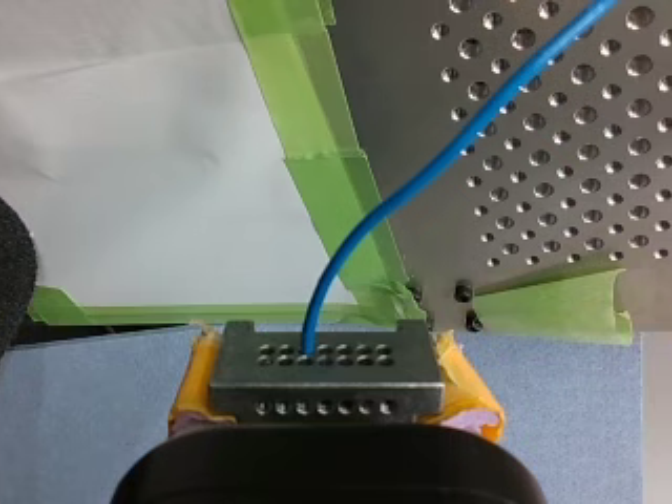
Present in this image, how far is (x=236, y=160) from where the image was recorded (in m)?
0.34

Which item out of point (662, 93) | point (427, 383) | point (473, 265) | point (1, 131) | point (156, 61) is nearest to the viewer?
point (427, 383)

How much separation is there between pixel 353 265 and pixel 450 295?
0.06 metres

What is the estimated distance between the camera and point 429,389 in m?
0.11

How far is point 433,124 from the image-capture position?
290mm

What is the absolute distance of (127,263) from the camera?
17.50 inches

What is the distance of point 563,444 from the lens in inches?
20.05

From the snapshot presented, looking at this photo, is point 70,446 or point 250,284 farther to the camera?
point 70,446

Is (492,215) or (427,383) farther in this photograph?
(492,215)

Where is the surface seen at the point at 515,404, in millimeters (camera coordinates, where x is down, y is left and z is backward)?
(118, -139, -493)

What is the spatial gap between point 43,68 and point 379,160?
0.596ft

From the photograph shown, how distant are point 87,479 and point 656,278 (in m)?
0.55

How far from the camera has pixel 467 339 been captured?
0.46 meters

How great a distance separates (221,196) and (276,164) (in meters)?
0.05

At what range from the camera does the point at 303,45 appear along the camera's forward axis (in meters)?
0.27

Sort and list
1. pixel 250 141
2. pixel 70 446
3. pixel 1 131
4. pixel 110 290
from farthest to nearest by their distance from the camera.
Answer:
pixel 70 446 → pixel 110 290 → pixel 1 131 → pixel 250 141

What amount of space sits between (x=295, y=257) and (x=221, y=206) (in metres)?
0.06

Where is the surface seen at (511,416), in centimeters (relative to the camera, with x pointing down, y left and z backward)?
(13.0, -13.8, -50.3)

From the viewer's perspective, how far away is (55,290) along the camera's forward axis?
501 mm

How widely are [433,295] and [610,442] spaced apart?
0.23 meters

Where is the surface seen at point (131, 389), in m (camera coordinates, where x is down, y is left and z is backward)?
(0.119, 0.177, -0.539)

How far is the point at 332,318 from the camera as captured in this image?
44.3 centimetres
